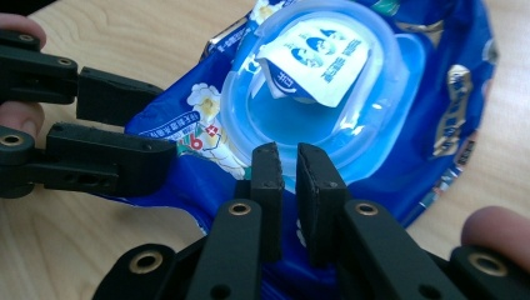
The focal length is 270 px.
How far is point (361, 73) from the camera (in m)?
0.11
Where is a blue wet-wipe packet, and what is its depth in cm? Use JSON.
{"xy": [405, 134], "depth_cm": 10.1}
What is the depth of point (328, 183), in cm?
7.2
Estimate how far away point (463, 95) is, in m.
0.10
